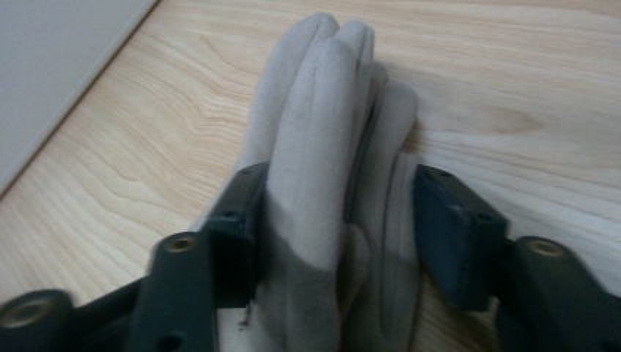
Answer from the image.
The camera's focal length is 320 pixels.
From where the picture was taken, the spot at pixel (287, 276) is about 7.2 cm away.
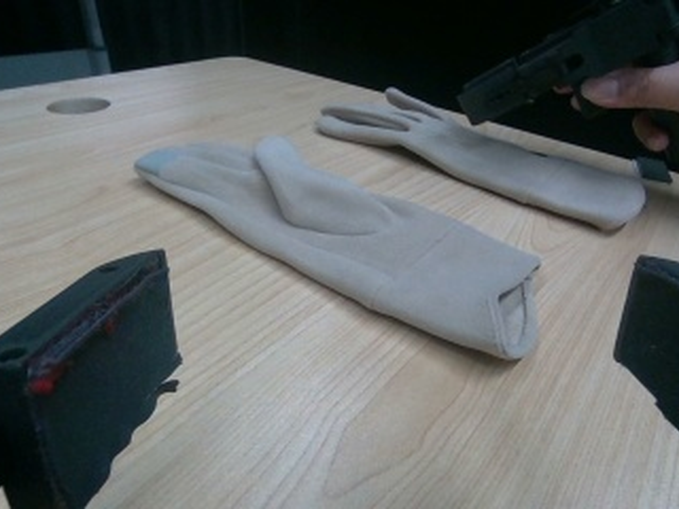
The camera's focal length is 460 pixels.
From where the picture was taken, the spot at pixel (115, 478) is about 13.3 cm away.
